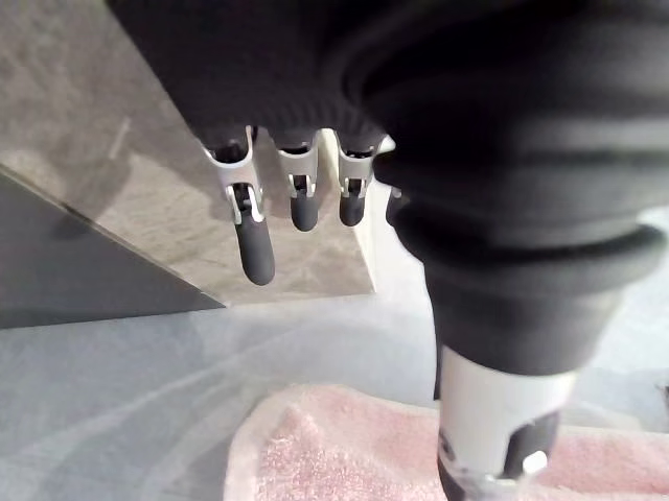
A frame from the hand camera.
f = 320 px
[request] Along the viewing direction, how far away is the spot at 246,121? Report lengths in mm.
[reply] About 83 mm.
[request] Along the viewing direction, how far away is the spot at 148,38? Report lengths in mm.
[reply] About 58 mm.
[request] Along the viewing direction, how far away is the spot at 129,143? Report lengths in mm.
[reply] About 124 mm.
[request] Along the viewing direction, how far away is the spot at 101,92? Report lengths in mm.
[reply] About 105 mm.
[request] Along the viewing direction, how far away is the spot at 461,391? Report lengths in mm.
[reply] About 76 mm.
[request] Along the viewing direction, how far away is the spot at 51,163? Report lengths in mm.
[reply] About 134 mm.
